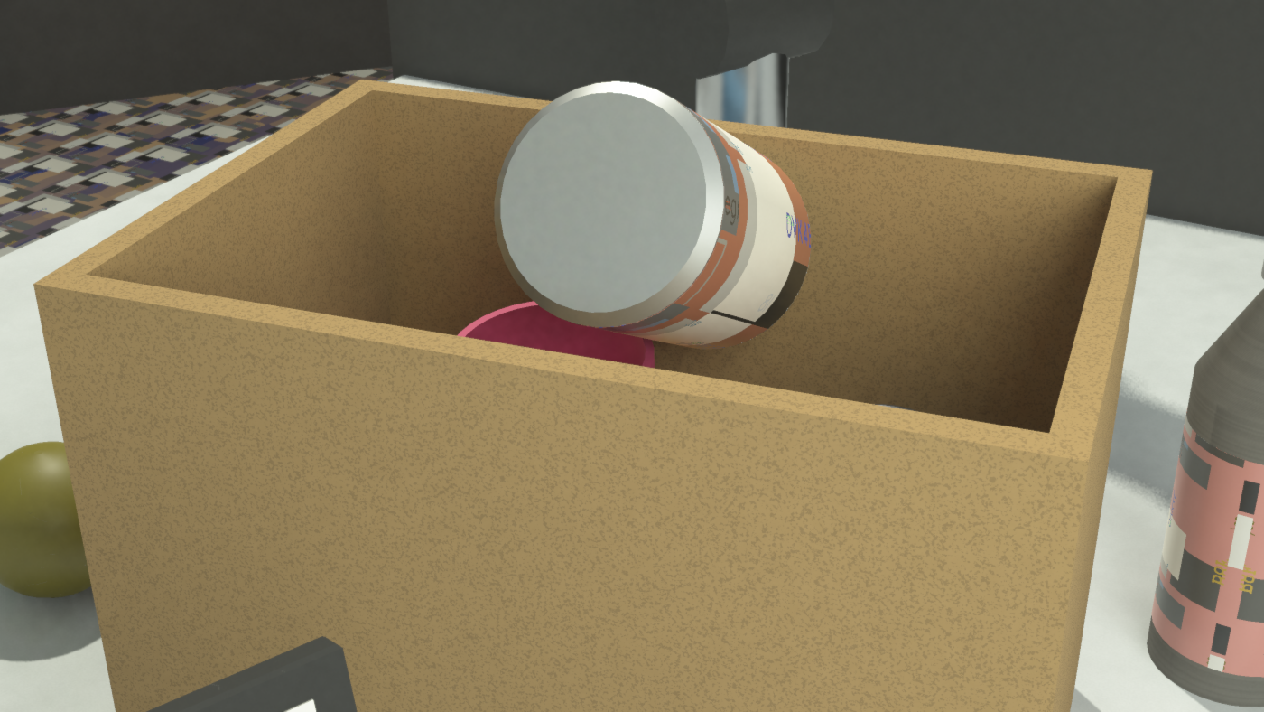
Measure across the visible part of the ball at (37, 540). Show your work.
Physical size ≈ 6.4 cm
Edge pixels: (19, 448), (48, 597)
Size in pixels = √((48 - 19)² + (597 - 448)²) = 152 px
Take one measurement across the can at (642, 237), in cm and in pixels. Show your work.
Physical size ≈ 7.1 cm
Edge pixels: (587, 326), (714, 125)
Size in pixels = √((714 - 587)² + (326 - 125)²) = 238 px
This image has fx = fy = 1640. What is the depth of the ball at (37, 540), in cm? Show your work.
Distance = focal length × physical size / size in pixels = 1640 × 6.4 / 152 = 69.1 cm
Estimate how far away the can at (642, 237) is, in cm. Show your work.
Distance = focal length × physical size / size in pixels = 1640 × 7.1 / 238 = 48.9 cm
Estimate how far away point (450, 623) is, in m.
0.481
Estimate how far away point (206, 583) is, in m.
0.509
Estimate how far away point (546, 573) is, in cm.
46.0
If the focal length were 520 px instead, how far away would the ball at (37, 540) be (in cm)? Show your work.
Distance = focal length × physical size / size in pixels = 520 × 6.4 / 152 = 21.9 cm
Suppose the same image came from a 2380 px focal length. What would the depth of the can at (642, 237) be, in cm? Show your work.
Distance = focal length × physical size / size in pixels = 2380 × 7.1 / 238 = 71.0 cm
